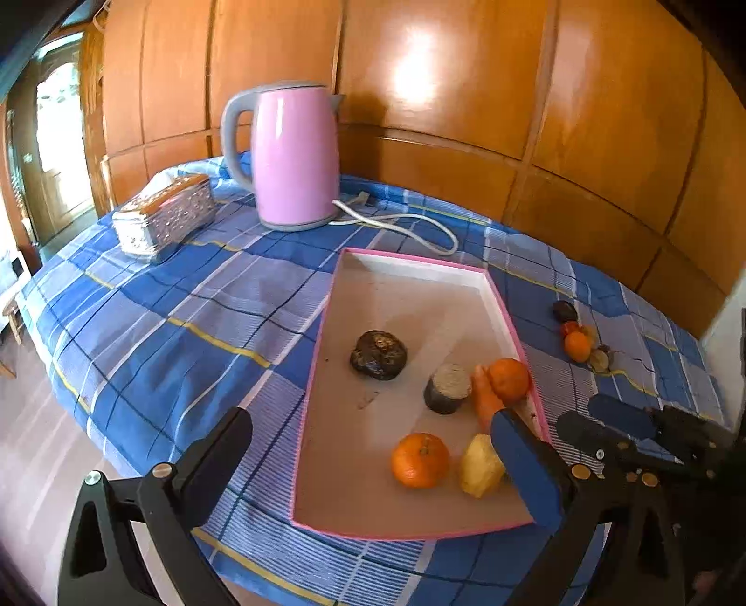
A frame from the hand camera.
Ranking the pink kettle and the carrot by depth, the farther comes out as the pink kettle.
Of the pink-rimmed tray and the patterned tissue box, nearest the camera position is the pink-rimmed tray.
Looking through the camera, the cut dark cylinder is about 21.4 cm away.
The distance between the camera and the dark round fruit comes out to 23.5 cm.
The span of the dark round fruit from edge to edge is 4.6 cm.
